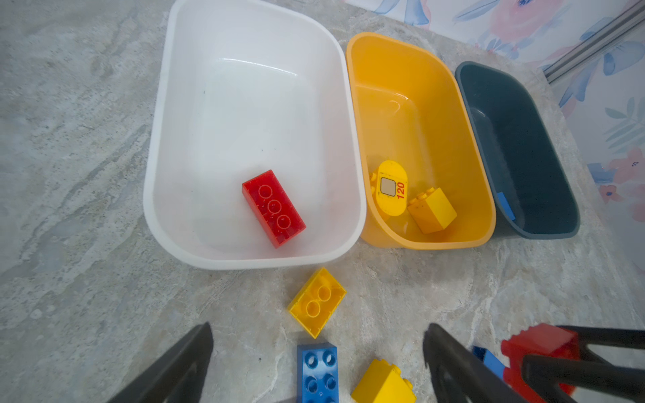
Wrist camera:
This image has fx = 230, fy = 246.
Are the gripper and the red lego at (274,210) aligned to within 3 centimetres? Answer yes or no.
no
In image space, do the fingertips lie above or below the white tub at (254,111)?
The fingertips appear below the white tub at (254,111) in the image.
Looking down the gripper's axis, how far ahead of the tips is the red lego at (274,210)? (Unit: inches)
5.2 inches.
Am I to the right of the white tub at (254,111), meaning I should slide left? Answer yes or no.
yes
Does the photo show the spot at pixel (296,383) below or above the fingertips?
In the photo, the spot at pixel (296,383) is below the fingertips.
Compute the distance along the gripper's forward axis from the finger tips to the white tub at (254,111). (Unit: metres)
0.218 metres or so.
